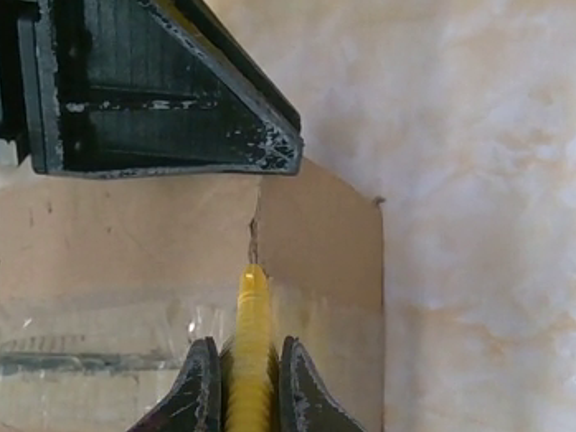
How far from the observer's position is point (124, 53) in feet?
0.656

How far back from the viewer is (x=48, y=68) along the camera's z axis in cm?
18.9

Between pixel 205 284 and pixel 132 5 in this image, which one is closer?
pixel 132 5

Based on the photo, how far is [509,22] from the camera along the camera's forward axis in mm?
302

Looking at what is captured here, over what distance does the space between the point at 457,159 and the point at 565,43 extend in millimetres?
65

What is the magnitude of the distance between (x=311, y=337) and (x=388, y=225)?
0.302 ft

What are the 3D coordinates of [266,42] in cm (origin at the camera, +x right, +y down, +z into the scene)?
(-1.2, -9.9, 38.0)

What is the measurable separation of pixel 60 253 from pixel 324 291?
11.7cm

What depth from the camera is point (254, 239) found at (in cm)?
22.0

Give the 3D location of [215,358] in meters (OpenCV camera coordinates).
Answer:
(-0.015, 0.029, 0.131)

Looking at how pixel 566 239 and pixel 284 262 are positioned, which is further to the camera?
pixel 566 239

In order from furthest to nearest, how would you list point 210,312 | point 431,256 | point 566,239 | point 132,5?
point 431,256
point 566,239
point 210,312
point 132,5

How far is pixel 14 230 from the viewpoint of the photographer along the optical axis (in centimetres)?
29.8

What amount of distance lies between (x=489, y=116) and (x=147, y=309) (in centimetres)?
17.3

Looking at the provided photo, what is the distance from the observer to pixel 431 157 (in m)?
0.306

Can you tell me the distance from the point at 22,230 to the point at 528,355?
0.229 metres

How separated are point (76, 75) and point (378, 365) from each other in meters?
0.177

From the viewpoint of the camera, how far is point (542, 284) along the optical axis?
10.44 inches

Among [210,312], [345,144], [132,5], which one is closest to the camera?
[132,5]

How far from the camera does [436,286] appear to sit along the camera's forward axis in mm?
289

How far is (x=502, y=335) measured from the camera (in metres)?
0.268

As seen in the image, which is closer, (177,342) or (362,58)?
(177,342)

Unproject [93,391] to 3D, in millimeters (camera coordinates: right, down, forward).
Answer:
(-77, 70, 249)
